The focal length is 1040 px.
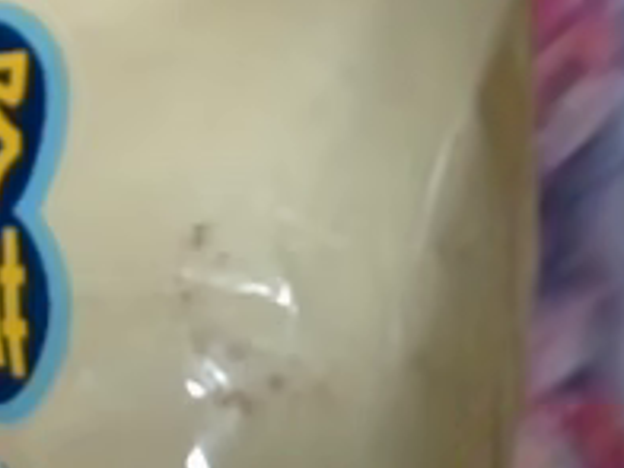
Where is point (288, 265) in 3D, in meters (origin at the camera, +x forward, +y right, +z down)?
(0.069, -0.002, 0.002)

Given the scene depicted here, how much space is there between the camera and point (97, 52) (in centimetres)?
7.8

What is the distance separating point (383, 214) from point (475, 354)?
0.038 ft

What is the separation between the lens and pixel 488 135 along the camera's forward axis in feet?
0.236

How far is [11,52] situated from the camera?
81mm

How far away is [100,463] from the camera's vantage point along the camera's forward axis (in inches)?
2.91

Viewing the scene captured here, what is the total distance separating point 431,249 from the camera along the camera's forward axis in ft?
0.227

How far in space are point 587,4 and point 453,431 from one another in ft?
0.327

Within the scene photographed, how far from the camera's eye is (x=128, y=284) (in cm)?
7.5

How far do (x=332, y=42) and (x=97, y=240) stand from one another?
0.073 ft

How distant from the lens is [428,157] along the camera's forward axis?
0.070 meters

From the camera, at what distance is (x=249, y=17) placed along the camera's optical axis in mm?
74

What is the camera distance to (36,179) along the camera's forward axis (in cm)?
7.9

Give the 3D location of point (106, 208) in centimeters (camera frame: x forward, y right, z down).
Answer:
(7.6, -1.5, -0.2)

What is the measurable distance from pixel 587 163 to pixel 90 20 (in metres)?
0.097

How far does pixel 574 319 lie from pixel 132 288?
3.99 inches

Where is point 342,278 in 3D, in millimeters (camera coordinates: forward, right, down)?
(69, 2, 3)
